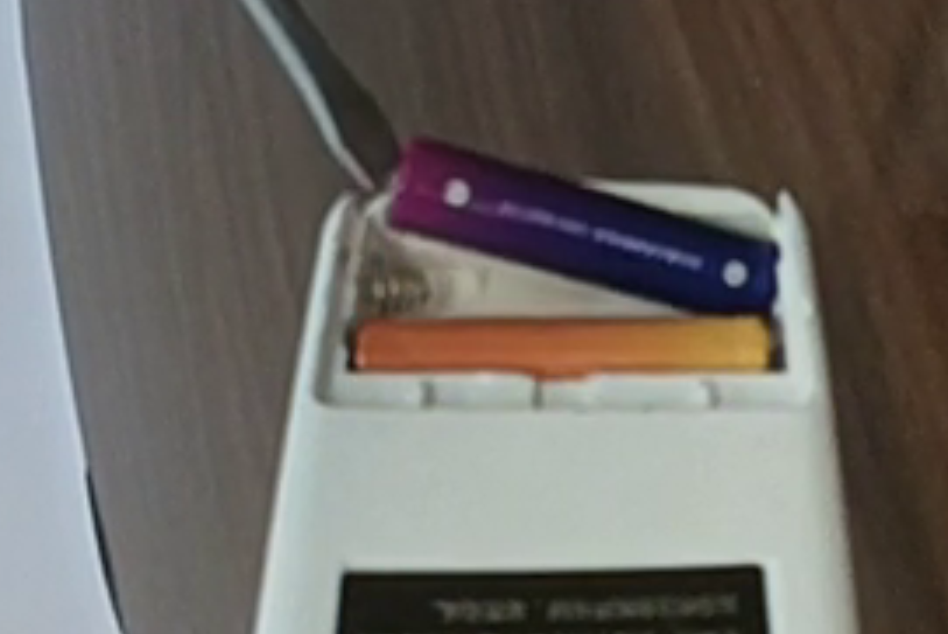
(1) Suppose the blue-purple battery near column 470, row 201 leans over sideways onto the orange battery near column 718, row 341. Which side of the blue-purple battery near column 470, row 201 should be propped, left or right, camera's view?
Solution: right
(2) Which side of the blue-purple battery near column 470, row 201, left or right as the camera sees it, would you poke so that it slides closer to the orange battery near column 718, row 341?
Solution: left
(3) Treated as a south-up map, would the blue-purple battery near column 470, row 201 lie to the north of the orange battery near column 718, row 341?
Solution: no
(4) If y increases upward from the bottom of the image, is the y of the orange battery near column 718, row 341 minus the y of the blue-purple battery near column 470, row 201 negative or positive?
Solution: negative
